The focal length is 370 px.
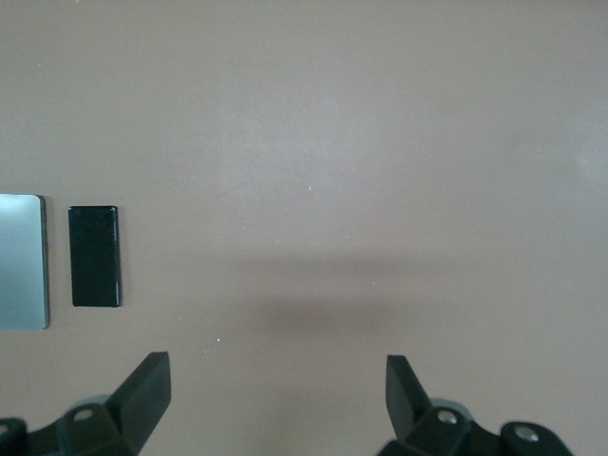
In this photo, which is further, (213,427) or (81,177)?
(213,427)

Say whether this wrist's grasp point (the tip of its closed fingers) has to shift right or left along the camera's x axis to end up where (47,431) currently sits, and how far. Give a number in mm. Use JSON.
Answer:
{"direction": "left", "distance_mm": 63}

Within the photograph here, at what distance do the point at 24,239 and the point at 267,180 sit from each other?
386 millimetres

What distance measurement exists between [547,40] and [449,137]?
199 millimetres

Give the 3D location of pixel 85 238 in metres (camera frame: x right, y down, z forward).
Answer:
(-0.340, 0.015, 0.563)

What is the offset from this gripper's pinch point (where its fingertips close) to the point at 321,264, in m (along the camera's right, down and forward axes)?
(0.034, -0.006, 0.405)

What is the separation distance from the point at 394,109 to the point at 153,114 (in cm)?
36.1

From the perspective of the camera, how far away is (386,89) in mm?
545

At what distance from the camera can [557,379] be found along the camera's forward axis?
0.584 metres

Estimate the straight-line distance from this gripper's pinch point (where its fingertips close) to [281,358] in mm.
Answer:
444

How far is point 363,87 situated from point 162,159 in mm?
319

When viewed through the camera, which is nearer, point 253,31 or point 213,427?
point 253,31

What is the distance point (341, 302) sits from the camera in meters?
0.574

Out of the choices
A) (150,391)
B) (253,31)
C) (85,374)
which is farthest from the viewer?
(85,374)

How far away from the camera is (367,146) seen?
552mm

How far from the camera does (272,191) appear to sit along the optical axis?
55.9 cm

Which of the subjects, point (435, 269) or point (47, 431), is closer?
point (47, 431)

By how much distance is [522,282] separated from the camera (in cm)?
57.0

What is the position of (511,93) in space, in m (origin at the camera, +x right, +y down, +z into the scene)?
(0.307, -0.203, 0.545)

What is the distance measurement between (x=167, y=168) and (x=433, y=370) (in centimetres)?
52.2

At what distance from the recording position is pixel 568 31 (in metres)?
0.536

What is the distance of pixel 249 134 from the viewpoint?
1.807ft

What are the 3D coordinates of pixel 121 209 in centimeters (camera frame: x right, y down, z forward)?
(-28.4, -3.1, 56.2)

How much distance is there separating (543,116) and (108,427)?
2.122 feet

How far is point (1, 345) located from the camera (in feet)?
1.907

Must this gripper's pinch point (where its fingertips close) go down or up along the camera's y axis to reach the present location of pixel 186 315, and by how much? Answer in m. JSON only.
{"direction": "down", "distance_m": 0.076}

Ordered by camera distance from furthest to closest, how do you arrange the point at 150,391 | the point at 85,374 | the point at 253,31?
the point at 85,374
the point at 253,31
the point at 150,391
